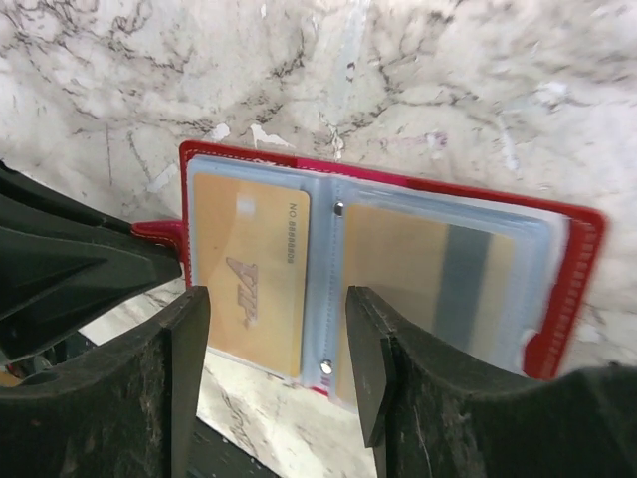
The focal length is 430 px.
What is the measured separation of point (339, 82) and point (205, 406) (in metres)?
0.194

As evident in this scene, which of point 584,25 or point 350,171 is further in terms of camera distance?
point 350,171

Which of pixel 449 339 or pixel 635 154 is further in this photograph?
pixel 449 339

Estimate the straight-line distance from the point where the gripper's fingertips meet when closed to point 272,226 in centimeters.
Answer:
3.3

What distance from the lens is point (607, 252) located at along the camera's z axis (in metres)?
0.127

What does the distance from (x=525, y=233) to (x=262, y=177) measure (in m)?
0.093

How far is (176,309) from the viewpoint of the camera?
0.118m

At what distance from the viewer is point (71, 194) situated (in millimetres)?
244

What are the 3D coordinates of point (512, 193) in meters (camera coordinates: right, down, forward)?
(0.059, -0.014, 0.134)

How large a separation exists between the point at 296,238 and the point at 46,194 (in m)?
0.107

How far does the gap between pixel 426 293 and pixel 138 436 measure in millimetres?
100

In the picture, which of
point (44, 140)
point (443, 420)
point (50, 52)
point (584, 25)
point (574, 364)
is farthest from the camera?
point (44, 140)

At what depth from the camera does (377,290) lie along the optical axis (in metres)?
0.158

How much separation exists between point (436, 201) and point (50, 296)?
15.8 cm

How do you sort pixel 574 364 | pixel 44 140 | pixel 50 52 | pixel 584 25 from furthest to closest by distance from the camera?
1. pixel 44 140
2. pixel 50 52
3. pixel 574 364
4. pixel 584 25

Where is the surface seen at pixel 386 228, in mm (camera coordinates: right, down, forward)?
(23, -4, 149)

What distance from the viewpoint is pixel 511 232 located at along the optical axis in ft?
0.432

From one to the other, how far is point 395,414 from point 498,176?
82 mm

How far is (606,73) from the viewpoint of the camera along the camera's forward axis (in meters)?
0.114

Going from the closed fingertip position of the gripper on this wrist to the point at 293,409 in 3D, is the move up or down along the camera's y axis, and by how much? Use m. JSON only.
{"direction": "down", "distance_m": 0.064}

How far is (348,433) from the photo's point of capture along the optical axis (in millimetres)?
198

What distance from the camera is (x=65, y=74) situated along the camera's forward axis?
0.214m

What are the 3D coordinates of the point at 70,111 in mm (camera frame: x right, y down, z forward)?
(-132, -68, 222)

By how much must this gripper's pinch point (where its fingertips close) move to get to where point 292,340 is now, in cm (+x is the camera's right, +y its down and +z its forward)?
(0.2, 2.4, 3.6)

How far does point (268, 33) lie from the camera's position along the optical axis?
15.5cm

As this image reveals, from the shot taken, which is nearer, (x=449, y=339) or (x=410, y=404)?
(x=410, y=404)

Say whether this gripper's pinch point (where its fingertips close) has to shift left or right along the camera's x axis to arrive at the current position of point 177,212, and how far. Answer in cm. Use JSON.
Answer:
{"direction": "left", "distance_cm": 5.4}
